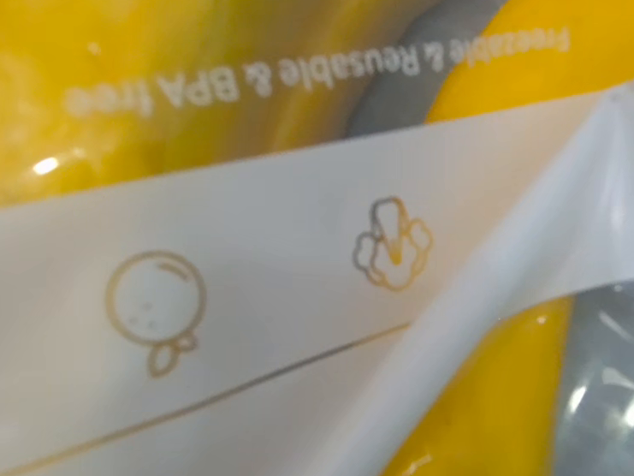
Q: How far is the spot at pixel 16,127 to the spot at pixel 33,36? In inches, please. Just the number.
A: 0.3
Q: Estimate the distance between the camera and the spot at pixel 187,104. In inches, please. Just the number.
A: 2.5
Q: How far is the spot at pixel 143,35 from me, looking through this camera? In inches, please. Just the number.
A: 2.5
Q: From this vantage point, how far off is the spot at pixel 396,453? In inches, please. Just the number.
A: 2.8
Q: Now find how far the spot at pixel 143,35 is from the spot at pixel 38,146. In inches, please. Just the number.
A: 0.6
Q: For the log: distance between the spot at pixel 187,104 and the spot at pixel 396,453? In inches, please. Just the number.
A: 1.8
